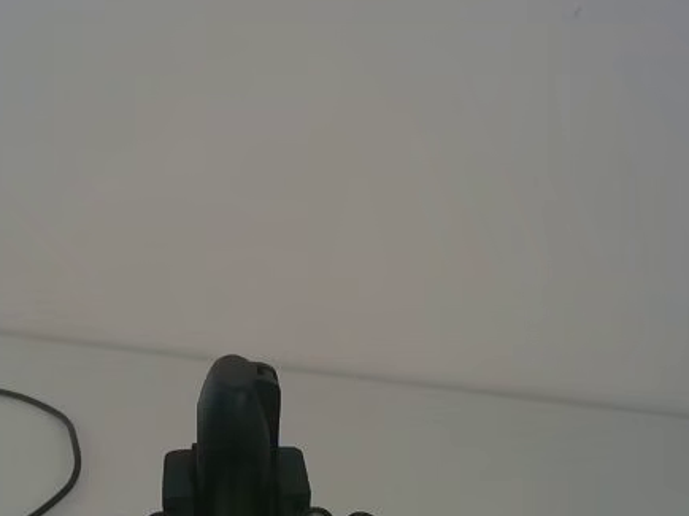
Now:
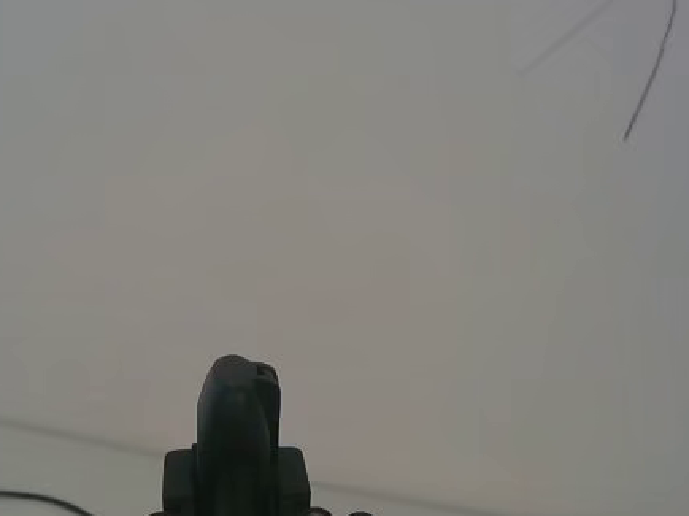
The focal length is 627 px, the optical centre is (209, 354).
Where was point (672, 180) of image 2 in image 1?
[646, 9]
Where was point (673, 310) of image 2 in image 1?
[640, 157]
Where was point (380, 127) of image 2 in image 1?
out of view
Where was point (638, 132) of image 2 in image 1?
out of view
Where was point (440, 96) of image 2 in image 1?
out of view
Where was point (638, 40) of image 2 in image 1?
out of view
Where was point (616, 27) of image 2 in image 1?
out of view
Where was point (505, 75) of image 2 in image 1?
out of view
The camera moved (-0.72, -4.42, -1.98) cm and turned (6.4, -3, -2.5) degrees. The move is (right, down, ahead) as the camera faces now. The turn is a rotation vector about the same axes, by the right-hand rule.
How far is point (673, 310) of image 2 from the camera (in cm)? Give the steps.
Match in image 1: (640, 157)
Lens distortion: too large to triangulate
Depth: about 44.4 cm
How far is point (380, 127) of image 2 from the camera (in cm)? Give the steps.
Match in image 1: out of view, so can't triangulate
Depth: about 45.6 cm
